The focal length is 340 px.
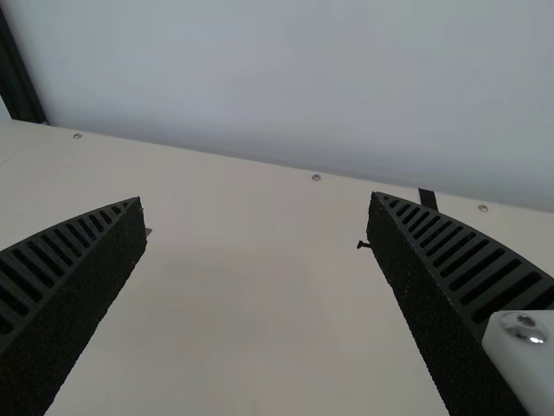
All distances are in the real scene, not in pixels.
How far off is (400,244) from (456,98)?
0.494 meters

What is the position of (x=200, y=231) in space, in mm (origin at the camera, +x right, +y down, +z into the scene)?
(-101, 32, 447)

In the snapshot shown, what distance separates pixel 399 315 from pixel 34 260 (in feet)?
1.174

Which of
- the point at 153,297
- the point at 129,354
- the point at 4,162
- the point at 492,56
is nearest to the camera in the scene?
the point at 129,354

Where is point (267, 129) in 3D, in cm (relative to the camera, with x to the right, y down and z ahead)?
(-1.9, -13.6, 59.6)

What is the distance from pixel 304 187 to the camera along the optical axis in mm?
535

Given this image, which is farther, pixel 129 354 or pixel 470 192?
pixel 470 192

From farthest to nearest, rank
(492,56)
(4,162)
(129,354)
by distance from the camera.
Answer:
(4,162) → (492,56) → (129,354)

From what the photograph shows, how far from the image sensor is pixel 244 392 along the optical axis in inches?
11.67

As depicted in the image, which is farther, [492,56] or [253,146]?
[253,146]

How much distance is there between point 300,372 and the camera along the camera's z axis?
313 millimetres

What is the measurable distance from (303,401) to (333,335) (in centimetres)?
7.2

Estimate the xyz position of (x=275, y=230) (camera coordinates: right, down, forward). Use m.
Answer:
(-0.003, 0.030, 0.457)

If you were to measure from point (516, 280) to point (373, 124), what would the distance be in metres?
0.513

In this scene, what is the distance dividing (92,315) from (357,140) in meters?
0.536

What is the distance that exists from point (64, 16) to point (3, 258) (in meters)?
0.633

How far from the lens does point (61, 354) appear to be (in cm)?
7.7

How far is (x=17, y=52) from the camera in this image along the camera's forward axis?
597 mm

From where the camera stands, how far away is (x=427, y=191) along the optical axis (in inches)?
21.61

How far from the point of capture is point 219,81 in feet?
1.841

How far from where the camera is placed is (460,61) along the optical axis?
18.47 inches

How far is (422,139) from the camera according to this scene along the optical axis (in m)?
0.548

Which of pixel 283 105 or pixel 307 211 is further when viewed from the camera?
pixel 283 105
